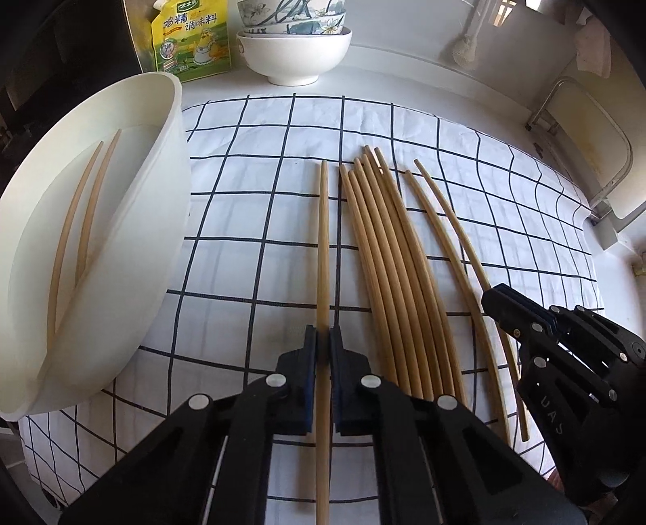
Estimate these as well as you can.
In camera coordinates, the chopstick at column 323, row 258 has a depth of 15 centimetres.
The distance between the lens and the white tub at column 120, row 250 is 7 centimetres.
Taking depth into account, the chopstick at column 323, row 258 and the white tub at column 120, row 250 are 11 centimetres apart.
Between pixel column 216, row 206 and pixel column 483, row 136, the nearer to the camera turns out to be pixel column 216, row 206.
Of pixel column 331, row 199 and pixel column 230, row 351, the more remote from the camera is pixel column 331, row 199.
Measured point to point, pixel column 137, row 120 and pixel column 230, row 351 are 24 centimetres apart.
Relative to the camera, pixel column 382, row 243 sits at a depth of 15 centimetres.
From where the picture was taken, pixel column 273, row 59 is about 19 centimetres away.
